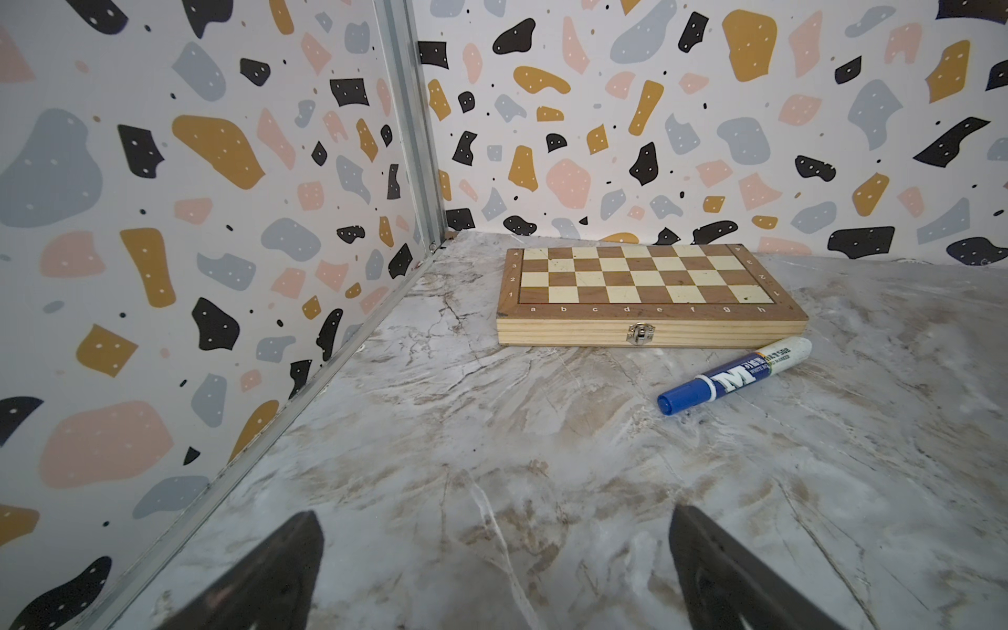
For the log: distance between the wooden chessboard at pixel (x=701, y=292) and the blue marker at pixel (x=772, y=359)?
Estimated: 2.9 in.
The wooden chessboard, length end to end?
Approximately 9.4 in.
